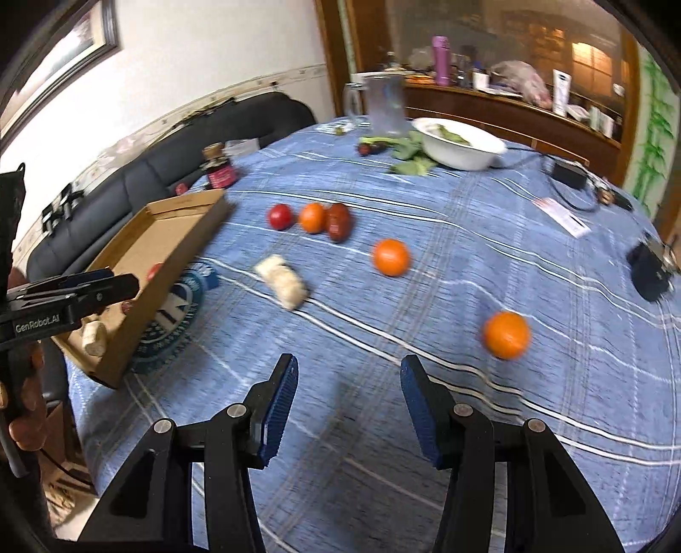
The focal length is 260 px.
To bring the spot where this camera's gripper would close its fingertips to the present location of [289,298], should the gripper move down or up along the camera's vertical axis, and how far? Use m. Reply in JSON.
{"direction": "up", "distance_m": 0.032}

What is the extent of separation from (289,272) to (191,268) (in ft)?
0.520

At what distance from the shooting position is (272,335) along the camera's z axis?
200 millimetres

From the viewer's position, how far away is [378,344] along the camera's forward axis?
18.3cm

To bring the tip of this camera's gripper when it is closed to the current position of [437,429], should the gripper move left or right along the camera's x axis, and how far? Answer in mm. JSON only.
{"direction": "right", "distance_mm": 26}

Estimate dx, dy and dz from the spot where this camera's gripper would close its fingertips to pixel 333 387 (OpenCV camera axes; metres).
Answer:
(-0.011, 0.026, 0.037)

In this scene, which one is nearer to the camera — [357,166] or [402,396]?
[402,396]

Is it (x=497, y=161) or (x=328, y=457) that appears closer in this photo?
(x=328, y=457)

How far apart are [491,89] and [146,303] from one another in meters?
1.114

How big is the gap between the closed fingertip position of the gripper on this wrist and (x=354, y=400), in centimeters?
4.4

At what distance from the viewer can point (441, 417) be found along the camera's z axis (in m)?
0.073

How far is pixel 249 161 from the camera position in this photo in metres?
0.481

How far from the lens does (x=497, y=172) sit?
334 millimetres

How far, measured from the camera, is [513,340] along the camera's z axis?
14.3 cm

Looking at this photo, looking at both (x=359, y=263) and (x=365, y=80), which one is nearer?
(x=359, y=263)

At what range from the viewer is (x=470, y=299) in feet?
0.618

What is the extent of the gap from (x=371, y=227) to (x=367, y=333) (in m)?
0.128

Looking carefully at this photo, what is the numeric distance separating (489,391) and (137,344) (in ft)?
1.039

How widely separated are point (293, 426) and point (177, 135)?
138.2 centimetres

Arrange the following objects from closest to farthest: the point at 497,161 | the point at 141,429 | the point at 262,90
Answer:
the point at 141,429, the point at 497,161, the point at 262,90

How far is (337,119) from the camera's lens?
2.110 feet

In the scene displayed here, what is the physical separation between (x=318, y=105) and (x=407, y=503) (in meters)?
1.850

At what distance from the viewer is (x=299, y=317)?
0.208 metres

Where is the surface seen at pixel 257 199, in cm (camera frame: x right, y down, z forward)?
(-13.6, -14.1, 36.2)

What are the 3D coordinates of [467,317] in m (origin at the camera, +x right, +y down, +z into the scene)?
(0.089, 0.018, 0.180)

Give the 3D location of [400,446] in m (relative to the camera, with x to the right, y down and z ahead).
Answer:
(0.031, 0.090, 0.133)

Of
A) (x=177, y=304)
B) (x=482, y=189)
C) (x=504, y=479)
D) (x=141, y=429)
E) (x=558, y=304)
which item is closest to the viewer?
(x=504, y=479)
